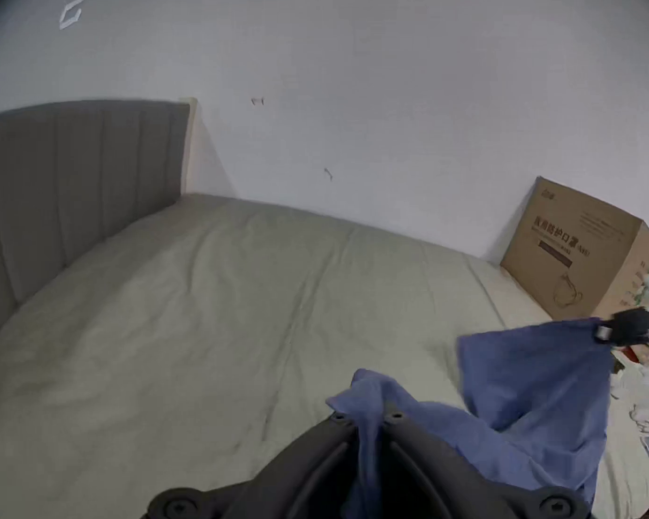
the point at [218, 244] camera depth:
64.9 cm.
the point at [401, 451] camera depth:
6.4 cm.
the point at [447, 330] camera depth:
51.2 cm.
the point at [418, 224] camera depth:
109.5 cm.
the point at [270, 354] camera depth:
37.0 cm.
